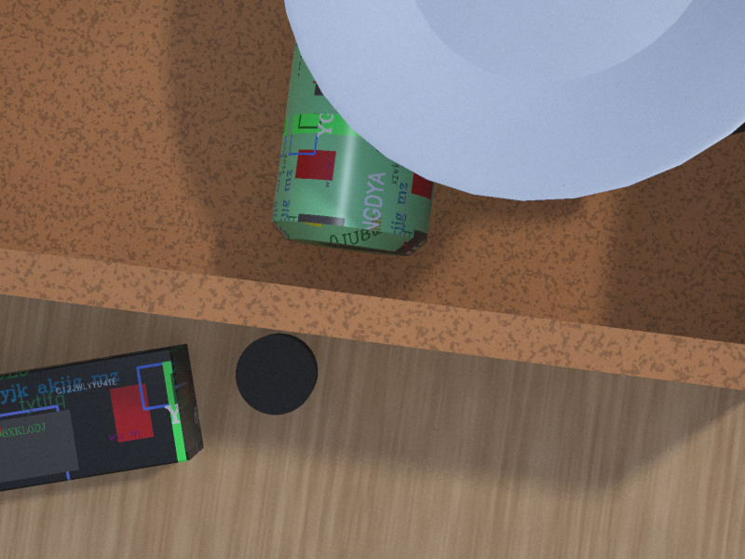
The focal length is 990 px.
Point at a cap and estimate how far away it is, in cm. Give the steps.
Position in the image: (277, 374)
Edge pixels: (247, 403), (306, 344)
Span in pixels = √((306 − 247)² + (403 − 344)²) = 83 px
Physical span ≈ 3.4 cm
Distance from the camera = focal length × physical span ÷ span in pixels = 990 × 3.4 ÷ 83 = 40.6 cm
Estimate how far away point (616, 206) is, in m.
0.419
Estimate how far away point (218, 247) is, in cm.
41.8
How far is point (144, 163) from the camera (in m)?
0.419
